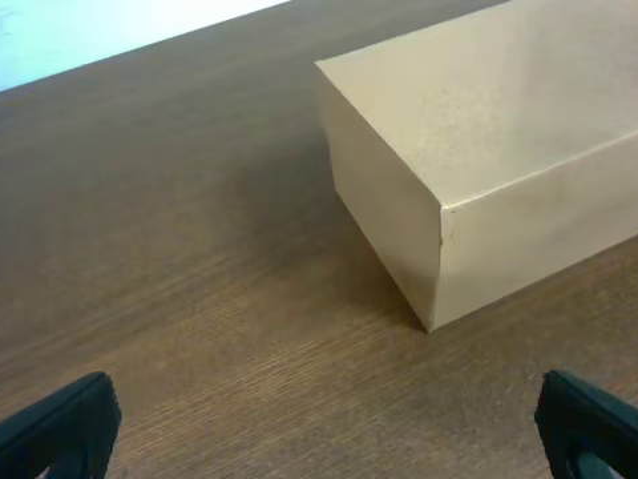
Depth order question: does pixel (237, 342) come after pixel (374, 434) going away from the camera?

yes

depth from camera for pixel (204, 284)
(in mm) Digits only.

283

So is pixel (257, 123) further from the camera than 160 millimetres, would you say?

yes

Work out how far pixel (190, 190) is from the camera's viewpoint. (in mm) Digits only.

347

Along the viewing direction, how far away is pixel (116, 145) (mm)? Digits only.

405

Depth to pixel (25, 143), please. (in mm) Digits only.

431

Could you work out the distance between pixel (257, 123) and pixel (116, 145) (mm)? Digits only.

133

